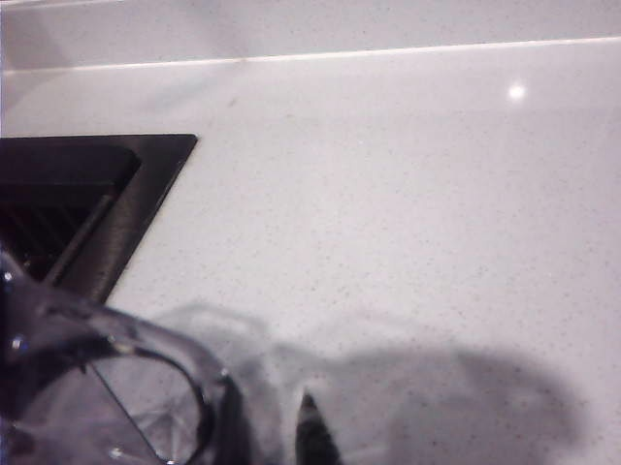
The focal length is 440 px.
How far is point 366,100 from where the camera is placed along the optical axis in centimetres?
29.0

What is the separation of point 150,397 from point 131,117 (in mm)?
217

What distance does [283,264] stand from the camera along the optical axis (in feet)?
0.641

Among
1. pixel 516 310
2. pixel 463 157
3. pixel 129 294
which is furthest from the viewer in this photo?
pixel 463 157

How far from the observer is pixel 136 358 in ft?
0.551

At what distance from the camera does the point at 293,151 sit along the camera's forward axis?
25.8cm

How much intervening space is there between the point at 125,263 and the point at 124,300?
0.021 metres

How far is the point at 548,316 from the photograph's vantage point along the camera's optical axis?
162mm

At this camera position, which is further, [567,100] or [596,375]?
[567,100]

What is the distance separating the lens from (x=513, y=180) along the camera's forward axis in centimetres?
21.7

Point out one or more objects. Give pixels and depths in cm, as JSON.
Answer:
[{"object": "mug", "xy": [108, 388], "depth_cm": 16.0}]

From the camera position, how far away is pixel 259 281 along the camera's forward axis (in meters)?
0.190

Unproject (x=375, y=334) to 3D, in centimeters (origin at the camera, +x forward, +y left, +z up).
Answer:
(16.5, -2.2, -3.9)

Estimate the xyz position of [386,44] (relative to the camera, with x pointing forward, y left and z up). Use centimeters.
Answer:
(32.7, -5.2, 13.8)

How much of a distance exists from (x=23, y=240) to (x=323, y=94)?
22.4 centimetres

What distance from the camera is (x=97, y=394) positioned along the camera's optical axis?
158mm

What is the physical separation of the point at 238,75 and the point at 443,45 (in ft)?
0.504

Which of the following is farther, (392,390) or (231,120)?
(231,120)
